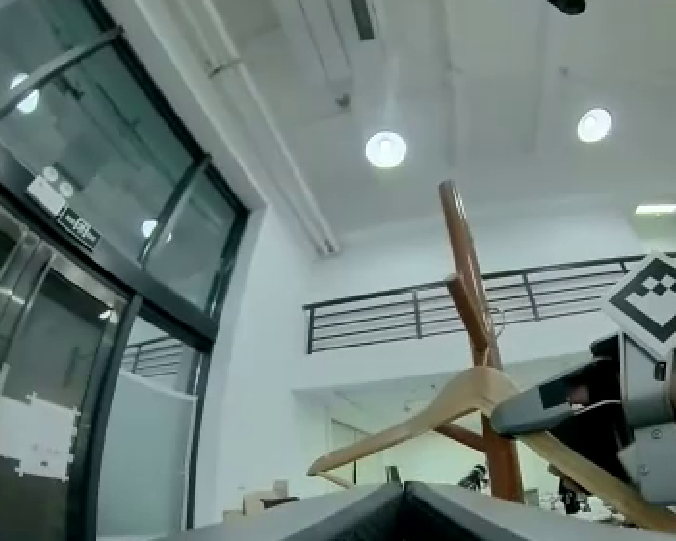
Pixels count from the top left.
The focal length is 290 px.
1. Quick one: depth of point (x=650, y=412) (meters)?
I'd estimate 0.098 m.
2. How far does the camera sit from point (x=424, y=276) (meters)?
4.275 m.
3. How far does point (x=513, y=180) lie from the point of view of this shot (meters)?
Roughly 4.422 m from the viewpoint.
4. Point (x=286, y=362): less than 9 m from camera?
yep
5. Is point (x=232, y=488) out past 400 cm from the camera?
nope
